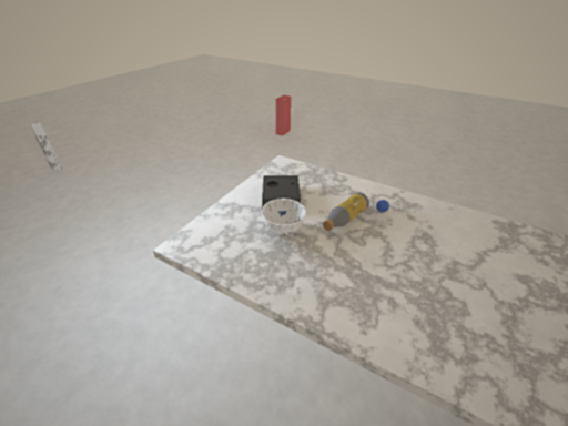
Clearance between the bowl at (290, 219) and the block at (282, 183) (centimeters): 3.1
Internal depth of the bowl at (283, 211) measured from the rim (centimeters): 6.1
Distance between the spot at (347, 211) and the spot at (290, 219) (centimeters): 16.3
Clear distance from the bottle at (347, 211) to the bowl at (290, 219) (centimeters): 5.2
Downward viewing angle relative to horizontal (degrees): 37
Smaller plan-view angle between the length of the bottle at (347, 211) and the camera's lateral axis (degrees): 46
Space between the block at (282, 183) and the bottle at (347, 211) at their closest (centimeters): 9.6
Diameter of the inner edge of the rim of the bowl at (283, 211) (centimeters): 11.3
